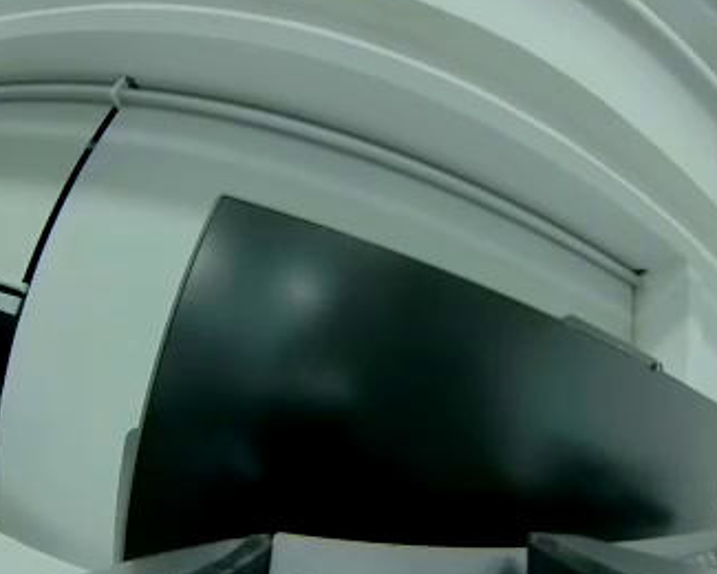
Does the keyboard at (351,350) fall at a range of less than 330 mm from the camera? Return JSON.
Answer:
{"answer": null}
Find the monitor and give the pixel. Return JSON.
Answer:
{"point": [413, 405]}
